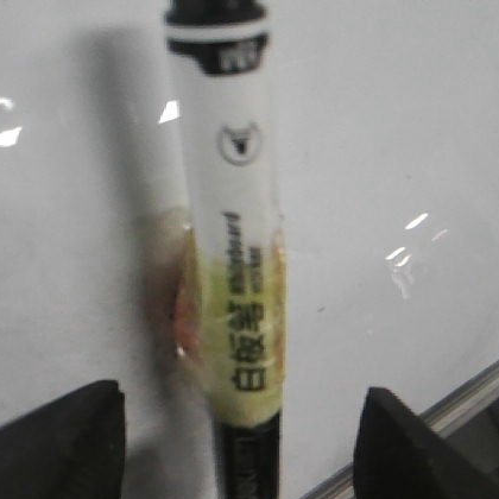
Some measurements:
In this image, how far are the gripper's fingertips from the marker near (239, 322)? 1.1 in in a straight line.
